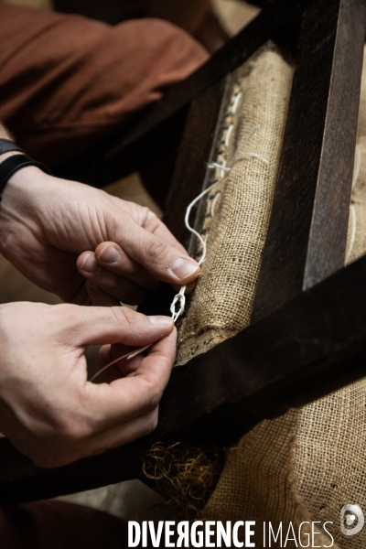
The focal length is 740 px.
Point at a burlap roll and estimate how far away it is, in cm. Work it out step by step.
Location: (240, 205)
Edges: (204, 350), (270, 46)
Size in pixels = √((270 − 204)² + (350 − 46)²) = 311 px
Physical size ≈ 24.0 cm
Depth = focal length × physical size ÷ size in pixels = 740 × 24.0 ÷ 311 = 57.1 cm
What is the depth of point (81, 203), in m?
0.602
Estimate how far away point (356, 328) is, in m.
0.409
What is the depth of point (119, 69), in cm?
74.6
